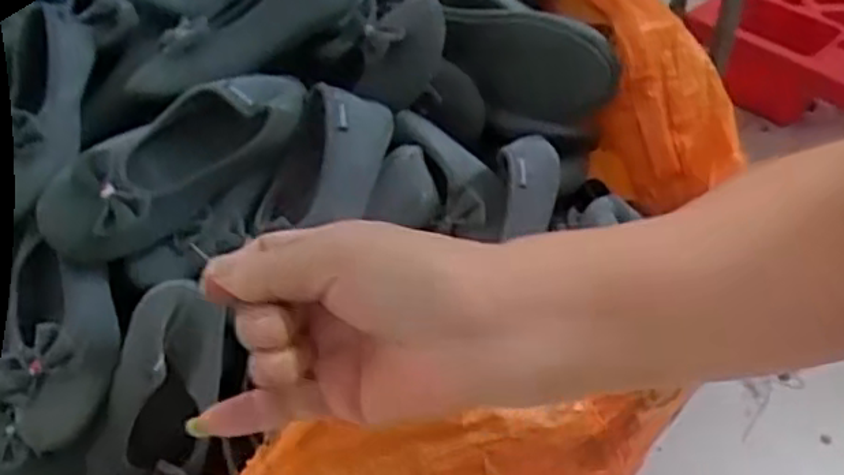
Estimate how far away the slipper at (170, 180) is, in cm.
71.1
